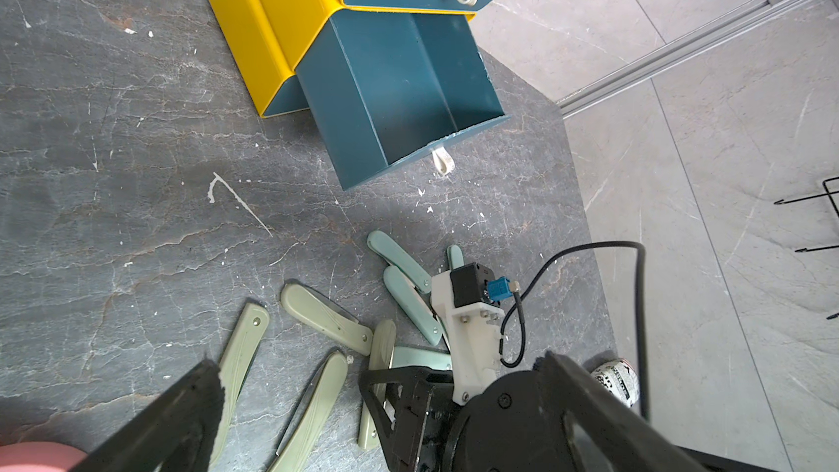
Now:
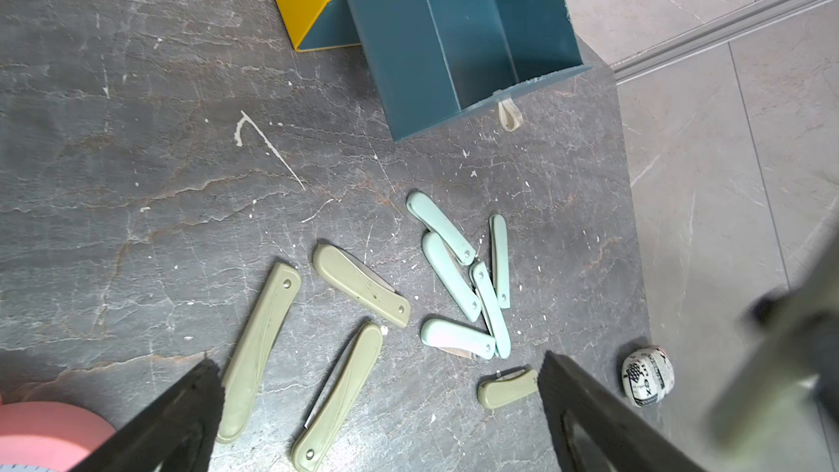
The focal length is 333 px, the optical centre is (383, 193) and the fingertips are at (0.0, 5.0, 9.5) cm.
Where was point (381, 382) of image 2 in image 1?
[348, 409]
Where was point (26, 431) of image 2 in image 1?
[25, 462]
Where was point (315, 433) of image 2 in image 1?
[286, 459]
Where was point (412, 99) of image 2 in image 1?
[351, 156]
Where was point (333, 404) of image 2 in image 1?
[302, 430]
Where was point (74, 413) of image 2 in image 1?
[64, 450]
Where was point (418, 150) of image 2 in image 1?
[376, 193]
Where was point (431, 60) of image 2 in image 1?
[362, 126]
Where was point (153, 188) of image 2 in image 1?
[135, 245]
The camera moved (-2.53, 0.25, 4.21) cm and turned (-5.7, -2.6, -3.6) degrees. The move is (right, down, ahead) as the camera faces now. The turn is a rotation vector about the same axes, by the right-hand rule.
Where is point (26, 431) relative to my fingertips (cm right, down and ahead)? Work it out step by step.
Same point in image 1: (25, 462)
Lens distortion: small, but non-square pixels can throw off triangulation
Depth: about 13.3 cm
Right of the camera: about -14.3 cm
Down from the camera: about 9.0 cm
Offset = (right, down, depth) - fingertips = (-14.3, 9.0, 13.3) - (0.0, 5.0, 9.5) = (-14.3, 4.0, 3.8) cm
Is that point where the fingertips would close? no
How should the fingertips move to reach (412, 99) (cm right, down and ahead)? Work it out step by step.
Same point in image 1: (351, 156)
Lens distortion: small
Corrected for the turn = (351, 156) rotated by (5.7, 2.6, 3.6) degrees = (369, 121)
Parallax in x = 369 - 412 = -43 px
Pixels from centre = 369 - 383 = -14 px
Depth = (focal length * move right - pixels from centre * move ahead) / parallax = (333 * (-2.53) - (-14) * 4.21) / (-43) = (-842.49 - (-58.94)) / (-43) = -783.55 / (-43) = 18.2 cm
Right of the camera: about 1.6 cm
Down from the camera: about -4.8 cm
Offset = (right, down, depth) - fingertips = (1.6, -4.8, 18.2) - (0.0, 5.0, 9.5) = (1.6, -9.8, 8.7) cm
Is that point where the fingertips would close? no
